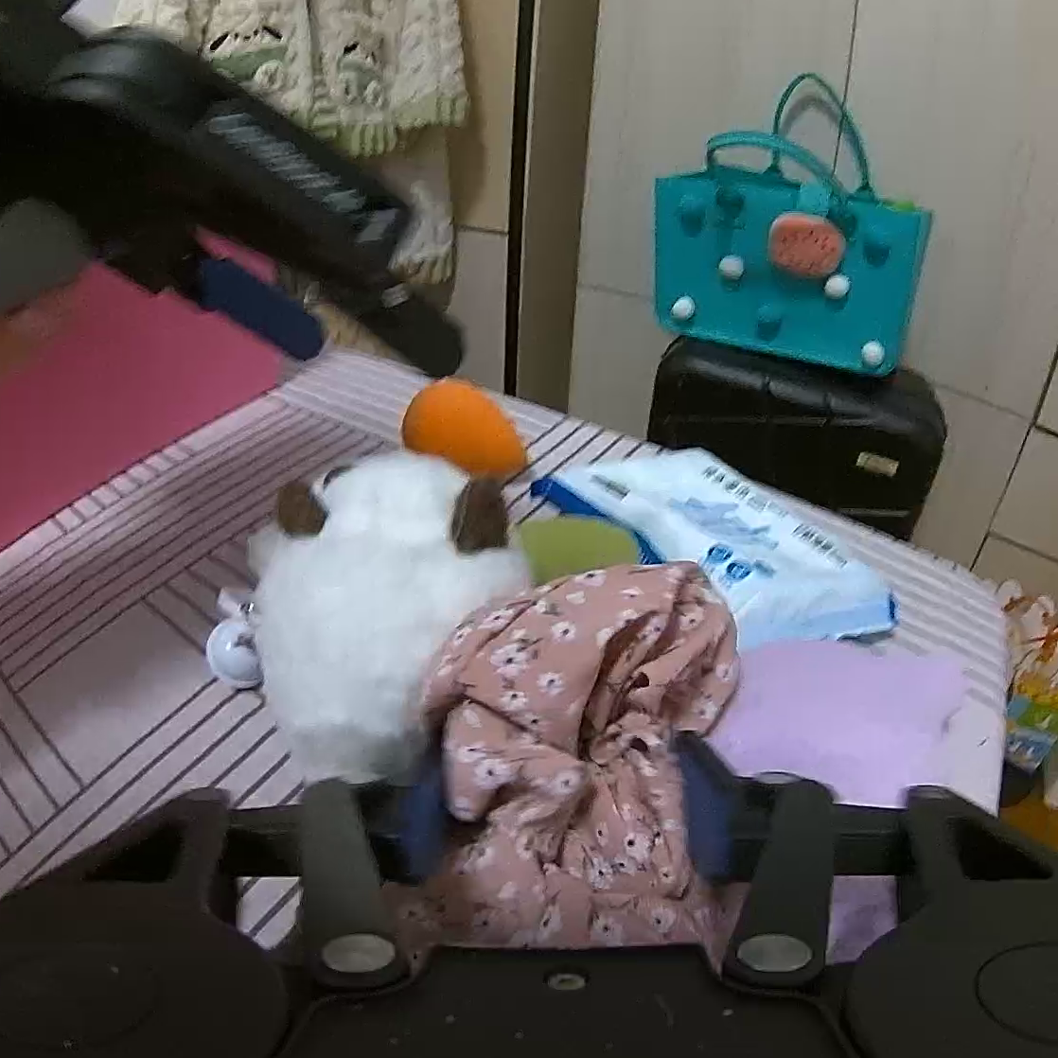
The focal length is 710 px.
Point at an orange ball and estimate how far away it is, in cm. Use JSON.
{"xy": [452, 420], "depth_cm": 27.2}
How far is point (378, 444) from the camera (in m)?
0.307
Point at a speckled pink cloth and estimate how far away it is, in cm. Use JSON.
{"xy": [563, 689], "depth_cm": 12.4}
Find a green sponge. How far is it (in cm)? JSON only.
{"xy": [563, 544], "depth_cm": 20.2}
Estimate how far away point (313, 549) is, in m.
0.147
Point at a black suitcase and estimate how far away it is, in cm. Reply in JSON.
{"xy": [857, 446], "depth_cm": 71.9}
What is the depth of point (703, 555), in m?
0.214
